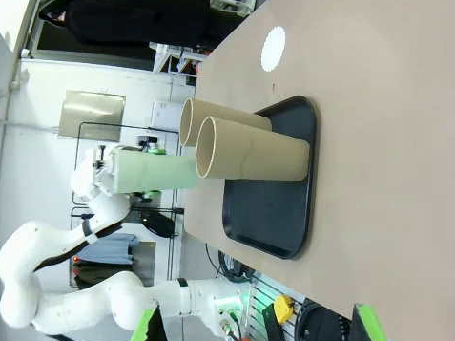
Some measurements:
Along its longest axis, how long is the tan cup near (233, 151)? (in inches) It's 6.5 inches long.
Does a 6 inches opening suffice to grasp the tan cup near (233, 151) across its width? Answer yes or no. Yes.
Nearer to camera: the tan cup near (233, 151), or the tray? the tan cup
